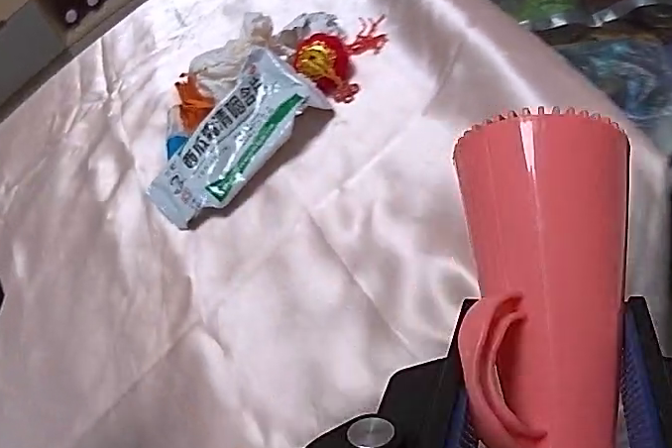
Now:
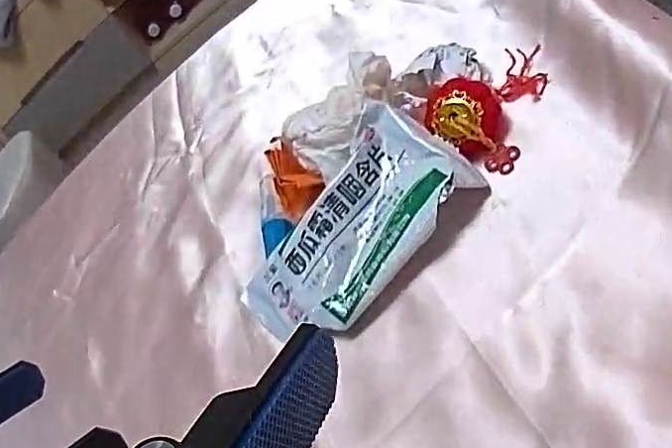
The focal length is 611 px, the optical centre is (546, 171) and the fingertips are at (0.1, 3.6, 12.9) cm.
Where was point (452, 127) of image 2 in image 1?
[311, 67]
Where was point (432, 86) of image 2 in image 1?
[301, 39]
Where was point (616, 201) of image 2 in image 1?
[421, 118]
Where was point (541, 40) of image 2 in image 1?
[386, 11]
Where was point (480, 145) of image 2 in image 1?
[331, 81]
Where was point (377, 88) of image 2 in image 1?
[261, 39]
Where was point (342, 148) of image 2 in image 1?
[231, 79]
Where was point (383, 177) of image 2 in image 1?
[258, 100]
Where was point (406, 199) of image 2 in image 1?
[273, 114]
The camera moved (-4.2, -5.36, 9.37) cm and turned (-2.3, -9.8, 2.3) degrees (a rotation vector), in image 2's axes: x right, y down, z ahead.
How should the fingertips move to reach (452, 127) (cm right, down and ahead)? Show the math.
Same point in image 1: (311, 67)
Lens distortion: too large to triangulate
Depth by eye ≈ 27.5 cm
Right of the camera = (x - centre x) * depth / focal length = (452 - 546) * 27.5 / 611 = -4.2 cm
Down from the camera = (y - centre y) * depth / focal length = (127 - 171) * 27.5 / 611 = -2.0 cm
From the fingertips = (right, down, depth) - fingertips = (-4.2, -2.0, 27.5) - (0.1, 3.6, 12.9) = (-4.3, -5.6, 14.6) cm
Between the fingers? no
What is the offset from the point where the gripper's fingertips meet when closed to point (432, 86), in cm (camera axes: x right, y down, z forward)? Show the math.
Same point in image 1: (301, 39)
Lens distortion: too large to triangulate
Depth by eye ≈ 29.0 cm
Right of the camera = (x - centre x) * depth / focal length = (432 - 546) * 29.0 / 611 = -5.4 cm
Down from the camera = (y - centre y) * depth / focal length = (86 - 171) * 29.0 / 611 = -4.0 cm
From the fingertips = (right, down, depth) - fingertips = (-5.4, -4.0, 29.0) - (0.1, 3.6, 12.9) = (-5.5, -7.6, 16.1) cm
Between the fingers? no
